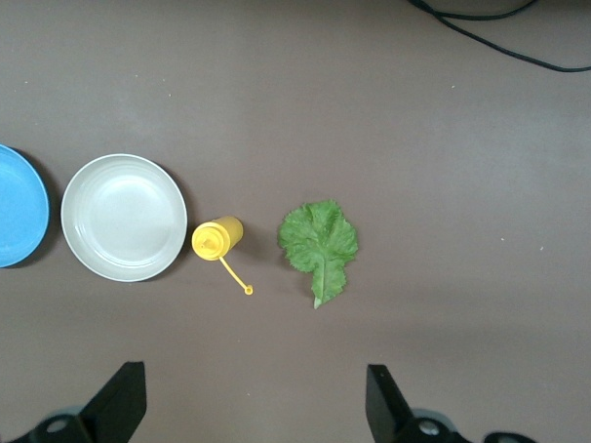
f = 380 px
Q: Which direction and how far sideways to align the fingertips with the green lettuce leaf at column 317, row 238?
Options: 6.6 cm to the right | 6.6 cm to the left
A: 6.6 cm to the right
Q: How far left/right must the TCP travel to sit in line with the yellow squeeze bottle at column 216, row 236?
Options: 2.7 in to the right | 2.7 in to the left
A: 2.7 in to the left
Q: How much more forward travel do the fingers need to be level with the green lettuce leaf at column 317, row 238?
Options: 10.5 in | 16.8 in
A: 16.8 in
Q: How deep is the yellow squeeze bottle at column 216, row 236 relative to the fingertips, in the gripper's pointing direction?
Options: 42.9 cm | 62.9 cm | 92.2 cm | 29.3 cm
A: 29.3 cm
